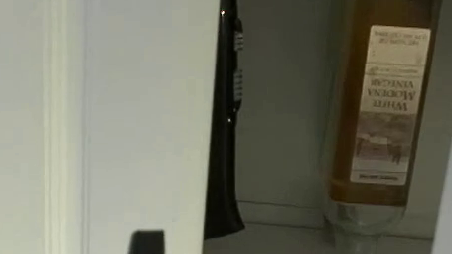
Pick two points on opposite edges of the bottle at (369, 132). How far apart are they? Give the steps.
Physical span ≈ 5.7 cm
Opposite edges: (334, 127), (417, 140)
Span in the image = √((417 - 334)² + (140 - 127)²) = 84 px
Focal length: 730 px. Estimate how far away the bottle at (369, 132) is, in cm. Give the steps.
Depth = focal length × physical span / span in the image = 730 × 5.7 / 84 = 49.5 cm
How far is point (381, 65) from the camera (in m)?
0.485
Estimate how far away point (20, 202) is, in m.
0.407
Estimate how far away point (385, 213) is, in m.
0.524
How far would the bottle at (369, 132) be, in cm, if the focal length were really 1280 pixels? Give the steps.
Depth = focal length × physical span / span in the image = 1280 × 5.7 / 84 = 86.9 cm
